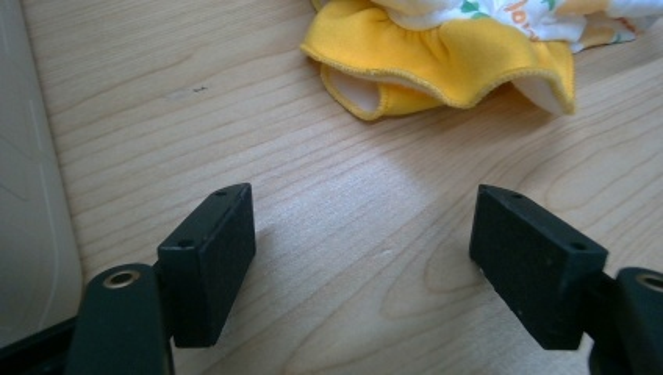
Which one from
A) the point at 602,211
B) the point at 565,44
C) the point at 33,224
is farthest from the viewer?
the point at 565,44

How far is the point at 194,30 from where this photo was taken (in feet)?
0.503

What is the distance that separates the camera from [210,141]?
4.89 inches

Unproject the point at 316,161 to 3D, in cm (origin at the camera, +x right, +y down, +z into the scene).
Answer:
(-0.5, -0.9, 12.0)

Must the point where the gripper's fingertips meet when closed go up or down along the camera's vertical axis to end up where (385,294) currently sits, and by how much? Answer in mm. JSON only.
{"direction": "down", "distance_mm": 24}

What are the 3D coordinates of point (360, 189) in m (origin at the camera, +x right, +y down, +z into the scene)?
(0.010, 0.001, 0.115)

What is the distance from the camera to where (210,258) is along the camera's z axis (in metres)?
0.065

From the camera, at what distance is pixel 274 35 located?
0.499 ft

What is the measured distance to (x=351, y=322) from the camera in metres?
0.096

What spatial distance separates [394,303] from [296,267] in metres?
0.031

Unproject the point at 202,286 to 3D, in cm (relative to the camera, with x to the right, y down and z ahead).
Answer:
(-2.4, 1.9, 6.3)

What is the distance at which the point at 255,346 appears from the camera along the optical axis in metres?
0.092

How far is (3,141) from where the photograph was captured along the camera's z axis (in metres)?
0.089

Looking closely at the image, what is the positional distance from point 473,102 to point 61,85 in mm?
156

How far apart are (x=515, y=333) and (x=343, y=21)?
0.118 m

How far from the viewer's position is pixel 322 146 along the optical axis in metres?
0.124

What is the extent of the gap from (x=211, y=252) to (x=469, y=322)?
74 mm

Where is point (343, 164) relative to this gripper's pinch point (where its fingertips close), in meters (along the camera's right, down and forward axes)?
(-0.006, -0.016, 0.006)

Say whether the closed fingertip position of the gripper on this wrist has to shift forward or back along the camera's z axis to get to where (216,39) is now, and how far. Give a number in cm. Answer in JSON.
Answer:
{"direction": "forward", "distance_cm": 3.7}

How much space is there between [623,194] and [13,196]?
0.181m

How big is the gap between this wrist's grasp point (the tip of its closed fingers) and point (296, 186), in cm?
2.3

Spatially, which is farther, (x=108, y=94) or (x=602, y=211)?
(x=108, y=94)

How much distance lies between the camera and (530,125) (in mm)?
129

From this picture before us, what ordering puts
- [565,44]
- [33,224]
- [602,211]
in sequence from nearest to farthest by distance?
[33,224], [602,211], [565,44]

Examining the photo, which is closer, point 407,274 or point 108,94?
point 407,274
